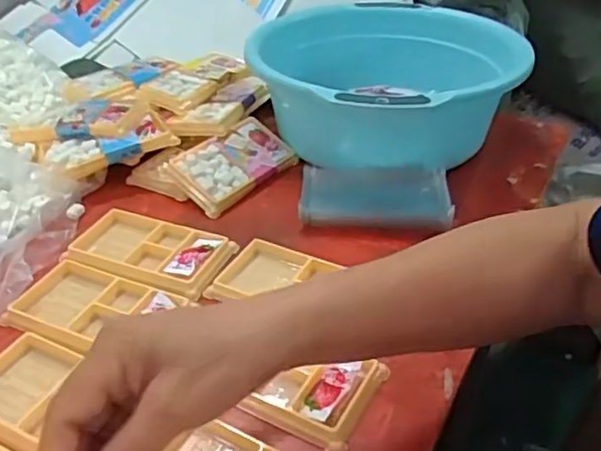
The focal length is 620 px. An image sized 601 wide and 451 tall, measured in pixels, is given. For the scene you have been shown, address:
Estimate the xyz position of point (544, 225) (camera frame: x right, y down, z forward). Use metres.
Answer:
(0.145, 0.000, 0.369)

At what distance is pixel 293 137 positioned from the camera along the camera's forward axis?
76.9 centimetres

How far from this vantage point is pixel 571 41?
1.20 metres

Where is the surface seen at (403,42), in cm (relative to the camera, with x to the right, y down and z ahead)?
(12.8, -22.7, 76.8)

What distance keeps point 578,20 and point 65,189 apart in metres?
1.01

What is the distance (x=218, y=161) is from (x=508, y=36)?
0.36m

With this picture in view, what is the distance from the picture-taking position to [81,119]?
0.62 meters

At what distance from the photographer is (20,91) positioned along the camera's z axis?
2.355 feet

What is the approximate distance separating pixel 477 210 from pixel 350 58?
29.0cm

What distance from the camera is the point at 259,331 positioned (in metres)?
0.29

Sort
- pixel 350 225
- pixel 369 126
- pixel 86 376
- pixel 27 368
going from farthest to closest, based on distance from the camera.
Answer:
pixel 369 126 > pixel 350 225 > pixel 27 368 > pixel 86 376

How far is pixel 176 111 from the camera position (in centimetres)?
67.2

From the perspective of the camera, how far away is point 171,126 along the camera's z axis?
25.71 inches

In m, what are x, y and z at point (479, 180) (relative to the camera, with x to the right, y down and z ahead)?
(0.182, -0.046, 0.632)

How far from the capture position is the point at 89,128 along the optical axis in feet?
2.03

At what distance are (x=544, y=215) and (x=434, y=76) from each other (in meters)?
0.43

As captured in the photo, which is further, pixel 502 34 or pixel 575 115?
pixel 575 115

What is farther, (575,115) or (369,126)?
(575,115)

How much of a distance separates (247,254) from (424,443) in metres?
0.22

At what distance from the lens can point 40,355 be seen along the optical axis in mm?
447

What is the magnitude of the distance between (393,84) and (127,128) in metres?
0.34

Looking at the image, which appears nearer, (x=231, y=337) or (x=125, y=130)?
(x=231, y=337)

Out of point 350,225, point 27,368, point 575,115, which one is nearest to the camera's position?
point 27,368
